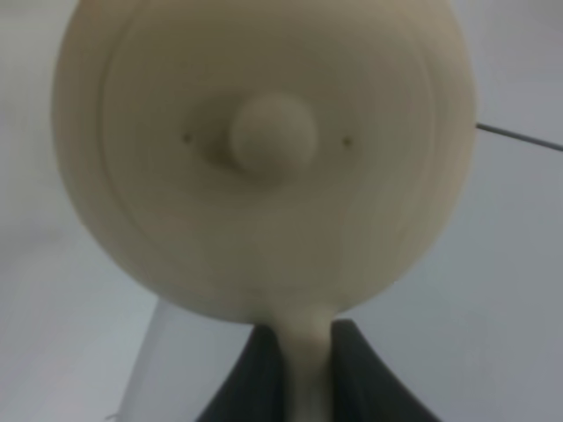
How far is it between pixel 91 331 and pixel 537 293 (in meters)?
0.252

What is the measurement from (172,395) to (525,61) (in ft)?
0.980

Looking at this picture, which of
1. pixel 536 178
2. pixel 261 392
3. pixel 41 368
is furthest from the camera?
pixel 536 178

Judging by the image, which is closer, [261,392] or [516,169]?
[261,392]

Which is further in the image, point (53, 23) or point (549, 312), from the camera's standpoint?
point (549, 312)

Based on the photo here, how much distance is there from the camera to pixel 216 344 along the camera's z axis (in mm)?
367

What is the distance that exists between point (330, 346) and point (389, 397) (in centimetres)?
2.3

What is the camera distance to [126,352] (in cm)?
29.2

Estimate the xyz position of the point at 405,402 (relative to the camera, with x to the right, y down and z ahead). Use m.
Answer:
(0.020, 0.029, 0.084)

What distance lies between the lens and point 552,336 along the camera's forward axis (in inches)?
12.78

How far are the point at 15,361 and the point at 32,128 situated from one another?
94 mm

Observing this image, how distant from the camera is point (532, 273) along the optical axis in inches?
12.52

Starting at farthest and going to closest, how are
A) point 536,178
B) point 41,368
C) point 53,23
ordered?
point 536,178 > point 41,368 > point 53,23

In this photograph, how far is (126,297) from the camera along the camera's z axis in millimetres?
276

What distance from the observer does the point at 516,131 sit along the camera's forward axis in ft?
1.013

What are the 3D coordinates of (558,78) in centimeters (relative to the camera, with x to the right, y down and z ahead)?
(15.6, -7.6, 29.9)

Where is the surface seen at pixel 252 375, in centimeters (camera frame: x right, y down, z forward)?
(-0.5, 2.8, 9.3)

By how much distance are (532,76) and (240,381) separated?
0.912 feet

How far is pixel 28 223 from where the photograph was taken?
18.6cm

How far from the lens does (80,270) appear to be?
9.05 inches

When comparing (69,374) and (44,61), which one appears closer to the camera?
(44,61)

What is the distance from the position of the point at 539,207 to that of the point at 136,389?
0.259 meters

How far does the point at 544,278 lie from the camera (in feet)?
1.042
